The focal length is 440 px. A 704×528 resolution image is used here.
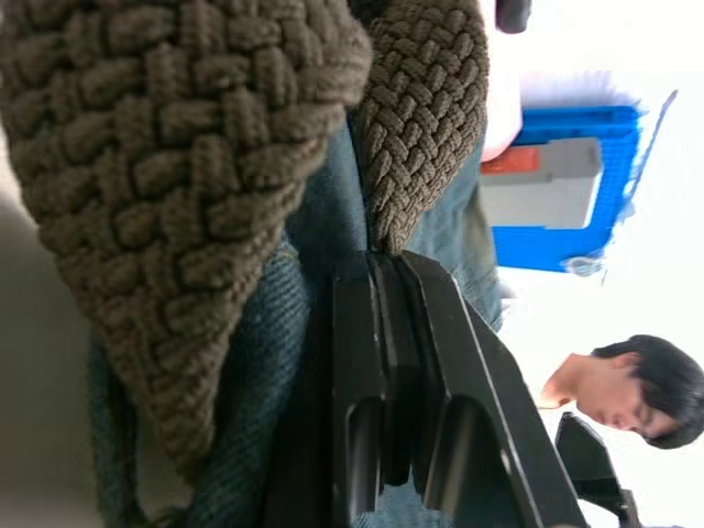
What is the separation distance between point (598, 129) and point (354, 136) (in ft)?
2.44

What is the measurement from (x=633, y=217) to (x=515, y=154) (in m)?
0.34

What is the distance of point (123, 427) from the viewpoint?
6.4cm

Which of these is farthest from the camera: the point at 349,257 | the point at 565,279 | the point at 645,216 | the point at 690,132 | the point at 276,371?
the point at 565,279

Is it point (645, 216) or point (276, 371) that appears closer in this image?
point (276, 371)

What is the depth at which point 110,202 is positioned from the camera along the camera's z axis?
58 millimetres

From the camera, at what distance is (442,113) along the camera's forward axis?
8.3cm

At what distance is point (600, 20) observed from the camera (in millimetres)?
606

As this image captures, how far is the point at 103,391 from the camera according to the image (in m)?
0.06

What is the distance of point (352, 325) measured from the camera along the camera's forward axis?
6.5 cm

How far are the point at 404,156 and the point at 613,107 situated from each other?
78.0 centimetres

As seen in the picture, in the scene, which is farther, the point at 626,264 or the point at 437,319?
the point at 626,264

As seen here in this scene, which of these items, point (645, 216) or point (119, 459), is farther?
point (645, 216)

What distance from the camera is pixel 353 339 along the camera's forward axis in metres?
0.06

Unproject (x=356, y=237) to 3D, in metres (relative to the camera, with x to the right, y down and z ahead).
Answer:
(0.001, -0.005, 0.089)

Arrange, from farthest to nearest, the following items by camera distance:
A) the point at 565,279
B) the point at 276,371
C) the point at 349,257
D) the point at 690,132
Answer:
1. the point at 565,279
2. the point at 690,132
3. the point at 349,257
4. the point at 276,371

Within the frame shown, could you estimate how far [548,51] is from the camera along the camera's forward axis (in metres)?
0.66

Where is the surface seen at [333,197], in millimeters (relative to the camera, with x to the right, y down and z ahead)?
(-3, -12, 85)

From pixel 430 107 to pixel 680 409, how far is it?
104.3 cm

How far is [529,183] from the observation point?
65.9 cm

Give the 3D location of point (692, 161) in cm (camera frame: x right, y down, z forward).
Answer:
(58.1, -16.8, 72.7)

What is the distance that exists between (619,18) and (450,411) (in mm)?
741

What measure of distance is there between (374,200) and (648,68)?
756 mm
